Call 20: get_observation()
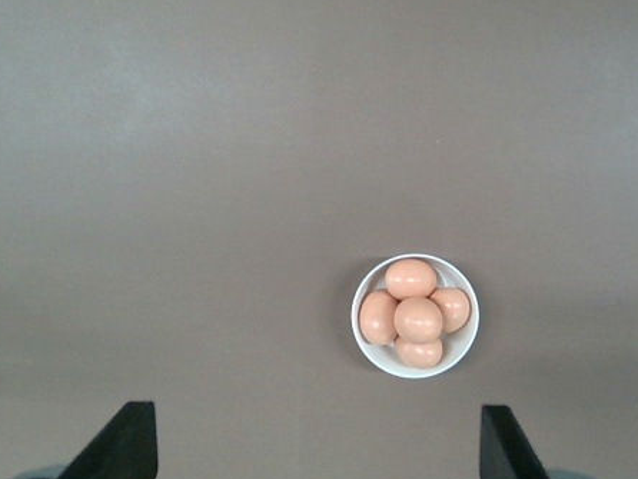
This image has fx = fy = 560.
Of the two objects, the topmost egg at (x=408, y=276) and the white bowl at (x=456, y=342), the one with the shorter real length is the topmost egg.
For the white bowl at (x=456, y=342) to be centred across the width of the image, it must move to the left.
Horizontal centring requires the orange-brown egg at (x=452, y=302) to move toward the left.
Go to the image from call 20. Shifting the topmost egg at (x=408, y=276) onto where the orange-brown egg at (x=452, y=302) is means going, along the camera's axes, 42 millimeters right, 24 millimeters down and 3 millimeters forward.
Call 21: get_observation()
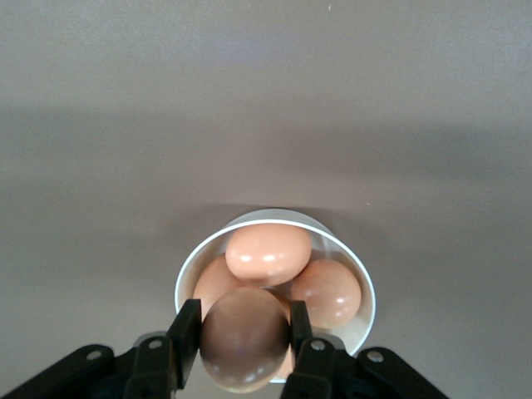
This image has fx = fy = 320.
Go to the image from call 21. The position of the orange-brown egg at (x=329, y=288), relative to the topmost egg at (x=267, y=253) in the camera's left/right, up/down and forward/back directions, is 35 millimeters right, 22 millimeters down and 10 millimeters forward.
